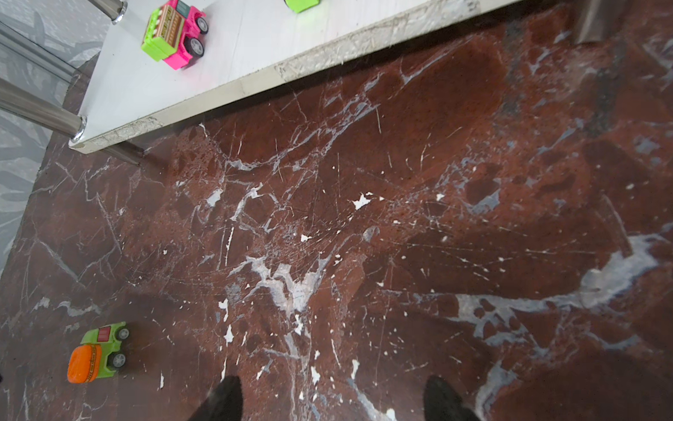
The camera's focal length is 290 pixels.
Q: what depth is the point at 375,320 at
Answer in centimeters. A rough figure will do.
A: 17 cm.
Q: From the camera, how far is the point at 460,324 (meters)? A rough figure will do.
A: 0.15 m.
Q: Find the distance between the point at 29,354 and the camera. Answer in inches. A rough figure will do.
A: 15 in.
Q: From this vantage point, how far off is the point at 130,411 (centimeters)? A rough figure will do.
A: 25 cm.
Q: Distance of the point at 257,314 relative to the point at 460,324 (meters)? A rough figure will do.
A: 0.14 m.
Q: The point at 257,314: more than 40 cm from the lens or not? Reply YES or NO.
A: NO.
